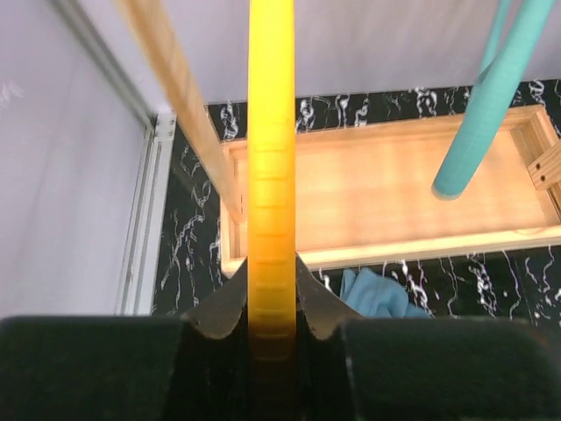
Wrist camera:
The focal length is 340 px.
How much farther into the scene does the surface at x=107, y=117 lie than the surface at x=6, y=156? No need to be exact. approximately 8 inches
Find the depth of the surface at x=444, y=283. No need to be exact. approximately 21 inches
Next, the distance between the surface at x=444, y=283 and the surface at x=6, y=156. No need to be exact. approximately 24 inches
